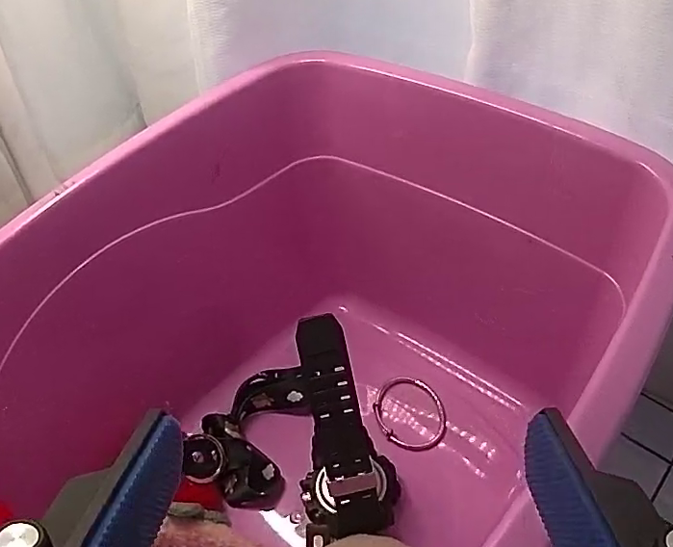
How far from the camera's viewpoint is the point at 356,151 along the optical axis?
34.4cm

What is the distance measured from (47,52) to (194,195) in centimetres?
26.5

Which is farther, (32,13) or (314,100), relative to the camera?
(32,13)

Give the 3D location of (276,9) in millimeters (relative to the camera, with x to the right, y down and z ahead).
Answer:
(-34, -148, 311)

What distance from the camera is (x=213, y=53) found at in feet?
1.04

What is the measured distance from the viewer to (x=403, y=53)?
34.3 centimetres

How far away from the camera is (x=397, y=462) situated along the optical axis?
1.129 feet

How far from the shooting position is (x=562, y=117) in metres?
0.26

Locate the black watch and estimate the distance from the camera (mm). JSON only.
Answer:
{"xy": [345, 473], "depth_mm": 277}

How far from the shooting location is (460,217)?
321 millimetres

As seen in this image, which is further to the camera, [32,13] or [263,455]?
[32,13]

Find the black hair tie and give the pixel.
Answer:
(241, 451)

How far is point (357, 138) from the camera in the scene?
0.34 metres

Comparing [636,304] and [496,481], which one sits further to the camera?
[496,481]

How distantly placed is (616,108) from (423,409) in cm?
21.8

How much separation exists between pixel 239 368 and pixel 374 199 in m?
0.15

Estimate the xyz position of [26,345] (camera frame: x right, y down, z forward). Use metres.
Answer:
(-0.156, 0.035, 0.269)

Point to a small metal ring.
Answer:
[412, 413]

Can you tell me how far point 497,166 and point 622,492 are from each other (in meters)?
0.22

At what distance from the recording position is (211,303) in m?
0.36
